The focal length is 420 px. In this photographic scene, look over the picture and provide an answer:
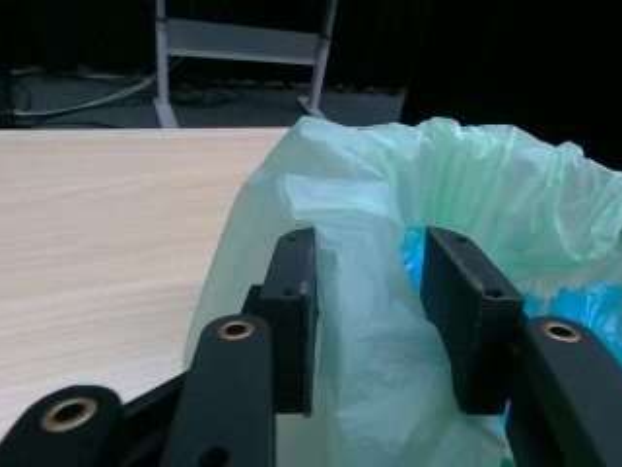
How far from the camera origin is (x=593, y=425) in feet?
0.160

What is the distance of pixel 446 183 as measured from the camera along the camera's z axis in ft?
0.593

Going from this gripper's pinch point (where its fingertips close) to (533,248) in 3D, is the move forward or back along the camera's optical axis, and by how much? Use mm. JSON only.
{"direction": "forward", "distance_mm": 75}

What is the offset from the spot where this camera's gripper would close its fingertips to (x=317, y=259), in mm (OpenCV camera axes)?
(-14, -2, -17)

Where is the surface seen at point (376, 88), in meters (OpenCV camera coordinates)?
(0.420, -0.926, 2.677)

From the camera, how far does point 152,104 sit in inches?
78.91

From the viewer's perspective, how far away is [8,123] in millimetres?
1597

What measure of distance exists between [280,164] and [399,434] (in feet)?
0.344

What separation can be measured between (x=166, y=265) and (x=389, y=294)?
25.3 centimetres

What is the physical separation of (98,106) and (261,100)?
788 mm

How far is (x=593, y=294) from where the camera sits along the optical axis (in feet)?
0.535

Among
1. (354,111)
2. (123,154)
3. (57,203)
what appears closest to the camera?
(57,203)

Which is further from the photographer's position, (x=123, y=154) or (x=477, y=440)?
(x=123, y=154)

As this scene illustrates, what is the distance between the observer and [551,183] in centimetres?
18.2

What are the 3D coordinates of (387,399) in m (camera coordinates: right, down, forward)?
(0.015, 0.031, 0.079)

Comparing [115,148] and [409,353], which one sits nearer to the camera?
[409,353]

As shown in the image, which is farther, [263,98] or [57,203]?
[263,98]

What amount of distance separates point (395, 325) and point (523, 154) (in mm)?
137

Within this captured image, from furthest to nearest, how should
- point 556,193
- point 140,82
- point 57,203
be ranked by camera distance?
point 140,82
point 57,203
point 556,193

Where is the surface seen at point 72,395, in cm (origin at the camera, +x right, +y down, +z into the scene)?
(-3.2, 2.2, 5.8)

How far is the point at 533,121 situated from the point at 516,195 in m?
1.450

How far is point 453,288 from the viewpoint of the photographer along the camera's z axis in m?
0.084

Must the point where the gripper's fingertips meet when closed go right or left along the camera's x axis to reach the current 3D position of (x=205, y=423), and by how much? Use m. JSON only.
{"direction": "left", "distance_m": 0.029}

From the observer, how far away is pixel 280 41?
77.48 inches

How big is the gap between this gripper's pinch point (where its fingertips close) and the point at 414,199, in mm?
71

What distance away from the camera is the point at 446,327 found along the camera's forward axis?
87 mm

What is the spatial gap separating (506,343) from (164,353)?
226mm
